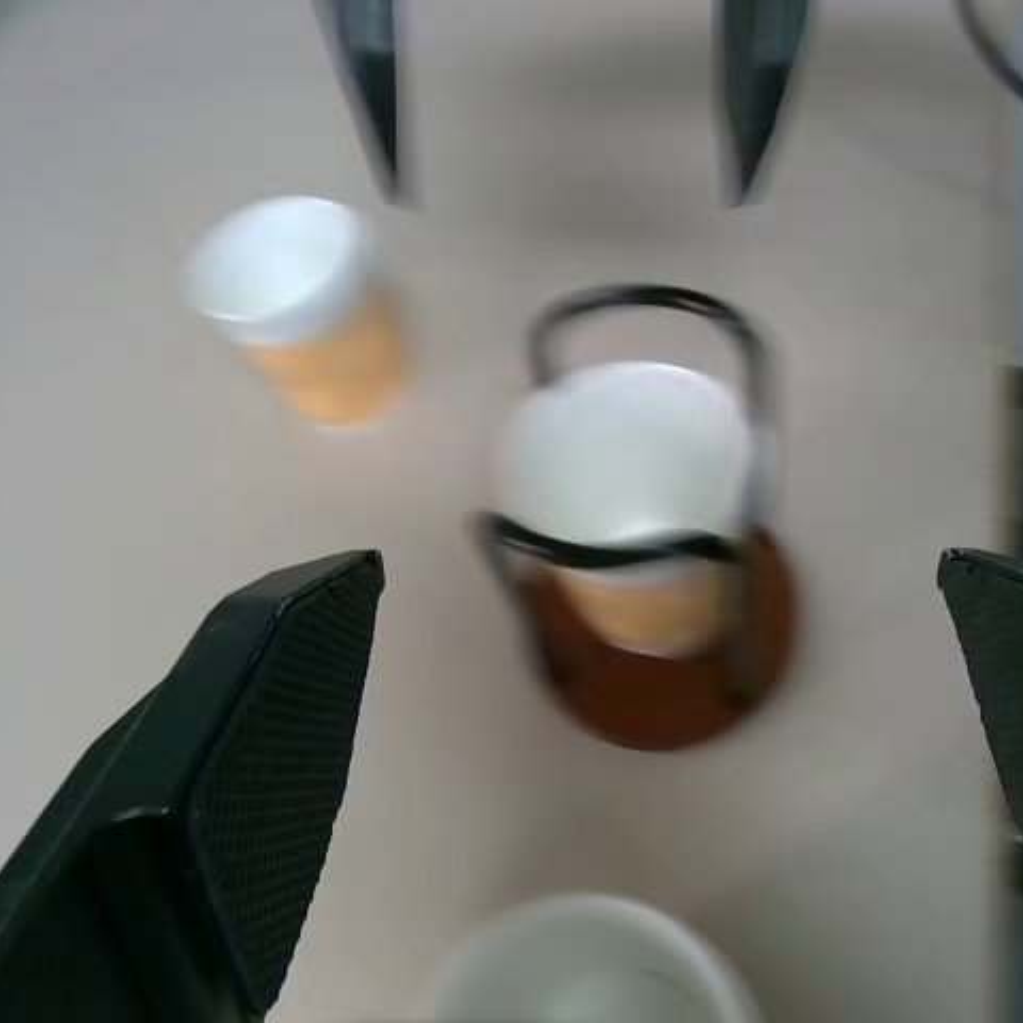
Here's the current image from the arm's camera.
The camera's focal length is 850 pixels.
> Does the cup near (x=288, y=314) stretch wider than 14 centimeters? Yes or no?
No.
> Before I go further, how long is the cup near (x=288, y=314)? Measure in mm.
104 millimeters.
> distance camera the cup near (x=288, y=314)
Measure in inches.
13.0 inches.
